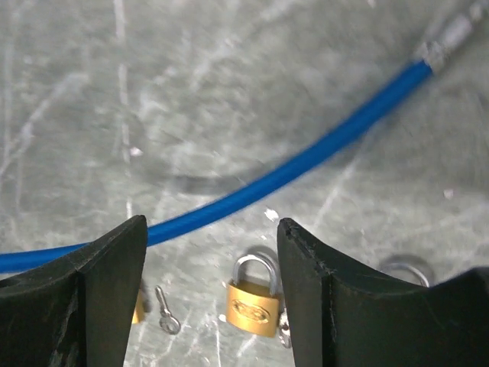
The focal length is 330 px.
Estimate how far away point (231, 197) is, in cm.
20.2
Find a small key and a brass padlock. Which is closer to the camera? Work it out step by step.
Small key: at (169, 324), depth ≈ 27.7 cm
Brass padlock: at (252, 298), depth ≈ 22.4 cm
Depths: 22.4 < 27.7
Answer: brass padlock
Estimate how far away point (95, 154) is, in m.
0.268
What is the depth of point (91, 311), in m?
0.086
